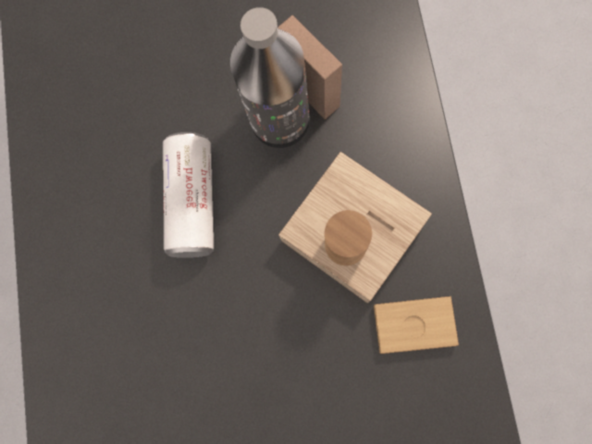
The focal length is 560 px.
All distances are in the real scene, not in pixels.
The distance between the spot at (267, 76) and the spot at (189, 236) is 7.7 inches.
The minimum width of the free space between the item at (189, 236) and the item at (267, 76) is 2.0 inches.
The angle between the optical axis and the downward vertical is 12 degrees.
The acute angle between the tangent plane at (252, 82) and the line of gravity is 27 degrees.
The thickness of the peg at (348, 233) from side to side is 1.8 inches.
